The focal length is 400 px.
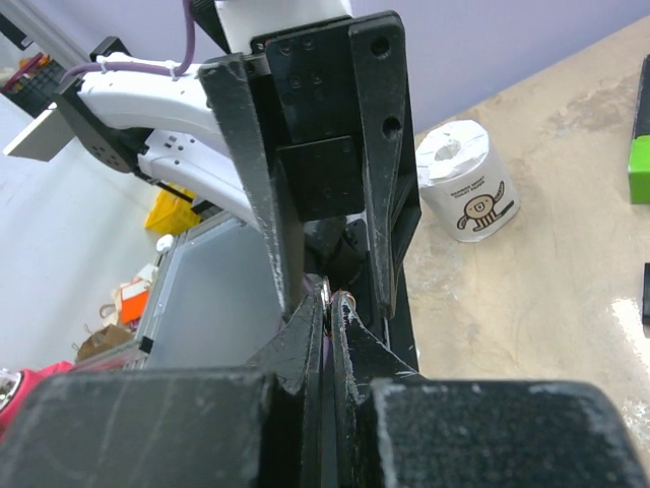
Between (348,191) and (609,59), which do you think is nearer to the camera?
(348,191)

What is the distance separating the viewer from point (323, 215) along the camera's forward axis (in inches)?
8.84

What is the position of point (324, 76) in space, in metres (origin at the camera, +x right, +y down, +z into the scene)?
(-0.004, -0.076, 0.176)

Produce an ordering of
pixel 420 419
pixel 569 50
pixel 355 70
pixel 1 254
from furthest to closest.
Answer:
pixel 1 254 > pixel 569 50 > pixel 355 70 > pixel 420 419

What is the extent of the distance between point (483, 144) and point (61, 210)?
8.848ft

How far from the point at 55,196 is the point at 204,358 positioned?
2.32 m

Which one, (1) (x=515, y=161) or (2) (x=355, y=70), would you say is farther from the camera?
(1) (x=515, y=161)

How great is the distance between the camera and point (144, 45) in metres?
0.64

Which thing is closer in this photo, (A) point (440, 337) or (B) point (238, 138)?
(B) point (238, 138)

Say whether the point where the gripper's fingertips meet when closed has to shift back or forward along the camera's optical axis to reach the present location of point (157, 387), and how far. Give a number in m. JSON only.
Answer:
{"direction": "back", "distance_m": 0.117}

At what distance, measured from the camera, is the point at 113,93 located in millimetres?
373

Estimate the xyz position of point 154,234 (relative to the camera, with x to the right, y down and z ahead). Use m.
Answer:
(-1.357, -0.121, 3.032)

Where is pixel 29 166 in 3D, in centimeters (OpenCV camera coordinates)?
(-178.8, -49.5, 232.8)

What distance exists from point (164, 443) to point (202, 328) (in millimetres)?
762

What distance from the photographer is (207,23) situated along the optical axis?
0.25m

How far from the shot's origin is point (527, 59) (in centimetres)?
63.8

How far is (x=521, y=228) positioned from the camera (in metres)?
0.49

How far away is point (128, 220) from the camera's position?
2.89 m

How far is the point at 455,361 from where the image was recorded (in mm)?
442

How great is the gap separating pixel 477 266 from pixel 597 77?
33.3 cm

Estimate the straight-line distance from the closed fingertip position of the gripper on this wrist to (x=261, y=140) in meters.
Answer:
0.08

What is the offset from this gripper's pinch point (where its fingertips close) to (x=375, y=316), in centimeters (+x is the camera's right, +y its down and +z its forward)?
(5.8, 7.1, 38.8)

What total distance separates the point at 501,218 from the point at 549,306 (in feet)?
0.42

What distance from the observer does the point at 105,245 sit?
2655 millimetres

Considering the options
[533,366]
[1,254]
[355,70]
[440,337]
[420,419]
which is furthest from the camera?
[1,254]

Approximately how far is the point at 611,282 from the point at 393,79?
36.1 centimetres

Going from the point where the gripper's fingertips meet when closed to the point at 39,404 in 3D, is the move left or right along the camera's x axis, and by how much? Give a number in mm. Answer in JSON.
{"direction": "left", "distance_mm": 23}
